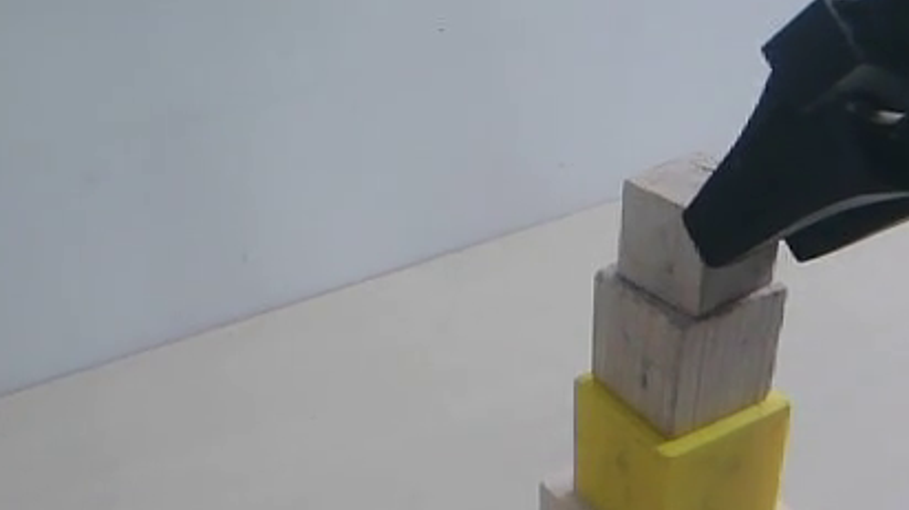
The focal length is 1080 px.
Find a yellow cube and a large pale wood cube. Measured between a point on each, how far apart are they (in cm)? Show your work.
Yellow cube: at (680, 497), depth ≈ 37.5 cm
Large pale wood cube: at (685, 372), depth ≈ 35.2 cm
Offset in the image plane ≈ 4.4 cm
Depth offset = 37.5 - 35.2 = 2.3 cm
Total distance = sqrt(offset in the image plane^2 + depth offset^2) = sqrt(4.4^2 + 2.3^2) = 5.0 cm
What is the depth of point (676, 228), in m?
0.337
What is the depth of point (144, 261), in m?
0.618
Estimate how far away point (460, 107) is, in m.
0.673
